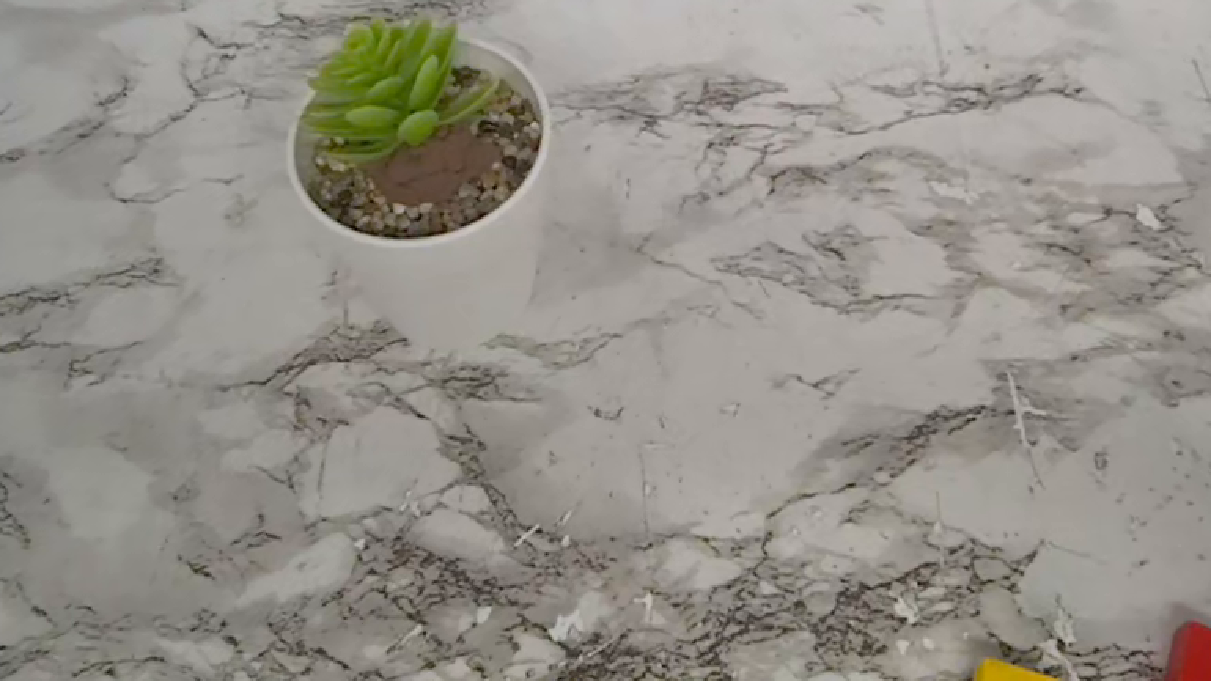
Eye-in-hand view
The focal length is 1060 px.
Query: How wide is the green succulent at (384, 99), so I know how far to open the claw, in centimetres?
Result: 5.4 centimeters
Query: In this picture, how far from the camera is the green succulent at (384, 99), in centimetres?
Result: 35.2 centimeters
